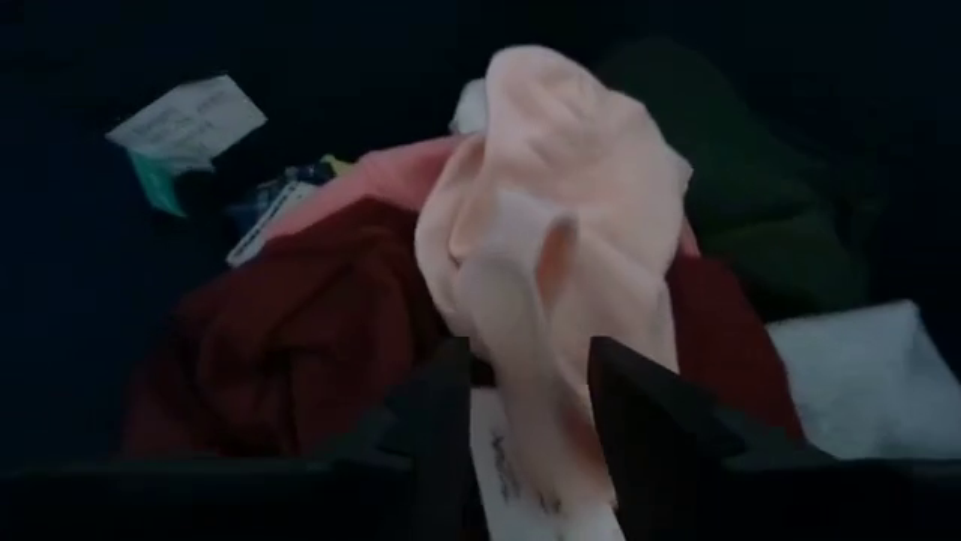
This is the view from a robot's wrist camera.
[request] To keep a napkin apart from the grey garment near <876, 391>, which side of the photo, left or right, should it be placed on?
[reply] left
[request] Which side of the frame, right or left, holds the grey garment near <876, 391>?
[reply] right
